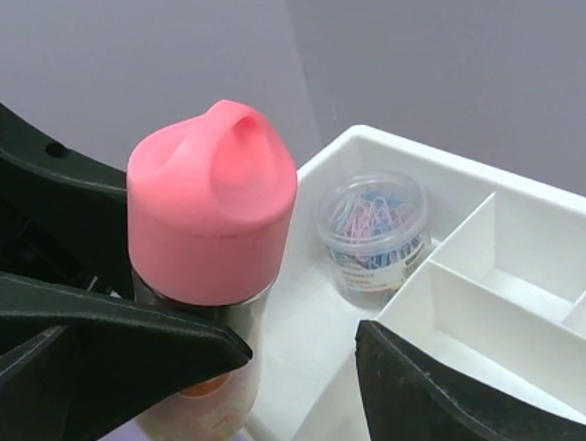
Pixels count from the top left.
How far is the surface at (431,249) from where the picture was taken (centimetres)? 30.9 centimetres.
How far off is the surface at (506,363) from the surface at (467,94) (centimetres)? 25.4 centimetres.
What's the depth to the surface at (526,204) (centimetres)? 27.5 centimetres.
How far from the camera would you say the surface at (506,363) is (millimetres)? 270 millimetres.
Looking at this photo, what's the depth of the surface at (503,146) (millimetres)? 457 millimetres.
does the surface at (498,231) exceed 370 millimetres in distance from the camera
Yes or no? No.
